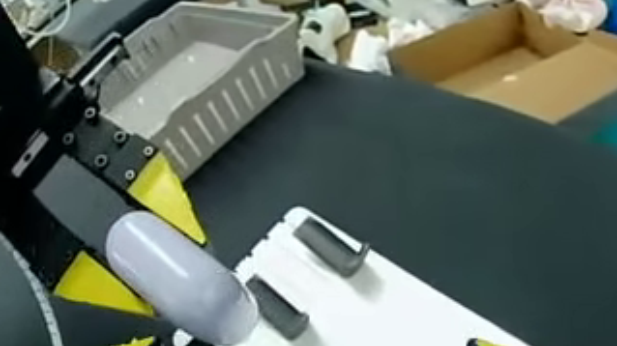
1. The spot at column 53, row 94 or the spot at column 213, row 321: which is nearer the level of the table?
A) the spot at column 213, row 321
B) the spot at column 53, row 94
A) the spot at column 213, row 321
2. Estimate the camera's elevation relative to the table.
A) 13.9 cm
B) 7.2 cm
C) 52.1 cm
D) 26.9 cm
D) 26.9 cm
